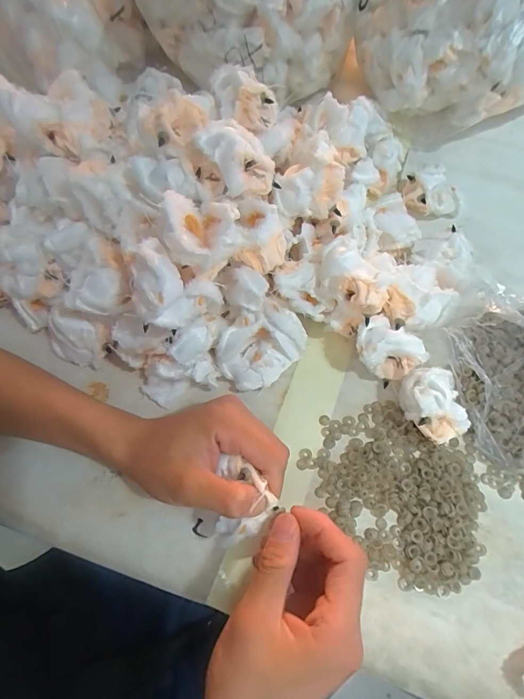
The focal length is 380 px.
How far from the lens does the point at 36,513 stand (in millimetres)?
301

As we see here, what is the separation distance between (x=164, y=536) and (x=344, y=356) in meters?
0.21

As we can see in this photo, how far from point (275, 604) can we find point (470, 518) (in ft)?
0.56

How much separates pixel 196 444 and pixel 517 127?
1.674 ft

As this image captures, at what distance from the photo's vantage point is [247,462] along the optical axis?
261 millimetres

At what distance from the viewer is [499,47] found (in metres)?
0.35

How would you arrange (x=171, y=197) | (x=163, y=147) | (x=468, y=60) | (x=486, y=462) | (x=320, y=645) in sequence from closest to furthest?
(x=320, y=645) → (x=171, y=197) → (x=163, y=147) → (x=486, y=462) → (x=468, y=60)

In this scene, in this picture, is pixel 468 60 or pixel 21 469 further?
pixel 468 60

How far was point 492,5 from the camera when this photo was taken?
348 mm

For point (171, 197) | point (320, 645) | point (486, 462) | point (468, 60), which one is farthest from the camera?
point (468, 60)

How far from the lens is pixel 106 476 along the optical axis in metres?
0.32

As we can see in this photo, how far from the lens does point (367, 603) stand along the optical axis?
279 mm

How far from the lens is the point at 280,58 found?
40.2cm

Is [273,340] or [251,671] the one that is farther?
[273,340]

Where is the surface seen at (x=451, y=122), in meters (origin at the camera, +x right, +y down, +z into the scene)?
(0.205, -0.246, 0.415)

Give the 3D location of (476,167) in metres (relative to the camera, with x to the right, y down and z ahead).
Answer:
(0.243, -0.206, 0.435)

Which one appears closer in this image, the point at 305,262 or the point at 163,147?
the point at 163,147

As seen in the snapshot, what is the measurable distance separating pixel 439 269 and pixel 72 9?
452 millimetres

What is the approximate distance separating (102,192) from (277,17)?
249 millimetres

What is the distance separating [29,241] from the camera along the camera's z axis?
32.4 cm

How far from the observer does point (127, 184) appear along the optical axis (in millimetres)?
308

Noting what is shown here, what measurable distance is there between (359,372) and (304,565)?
0.540 feet

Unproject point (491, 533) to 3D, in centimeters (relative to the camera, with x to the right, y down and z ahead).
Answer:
(17.7, 14.2, 29.6)
